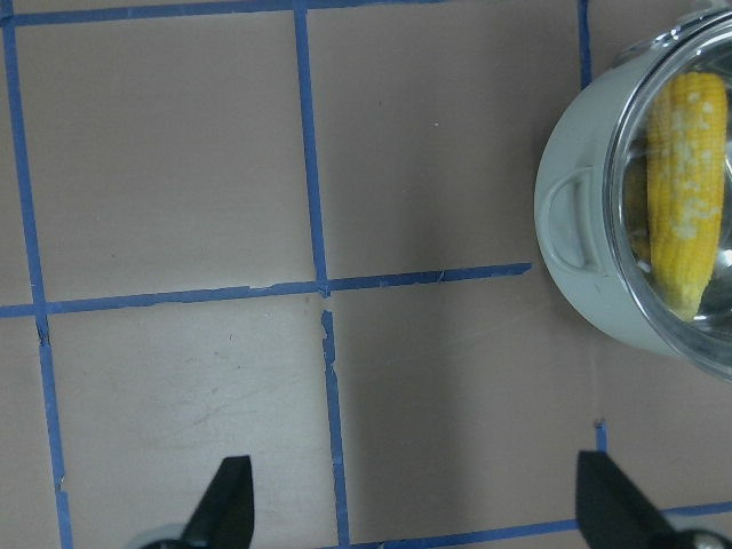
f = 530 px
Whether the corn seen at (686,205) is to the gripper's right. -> Yes.
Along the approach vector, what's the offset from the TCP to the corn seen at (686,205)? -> Roughly 23 centimeters.
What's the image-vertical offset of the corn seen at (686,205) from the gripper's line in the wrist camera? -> Roughly 8 centimeters up.
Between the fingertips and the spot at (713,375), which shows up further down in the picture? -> The fingertips are further down in the picture.
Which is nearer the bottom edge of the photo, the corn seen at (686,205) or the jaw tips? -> The jaw tips are closer to the bottom edge than the corn seen at (686,205).
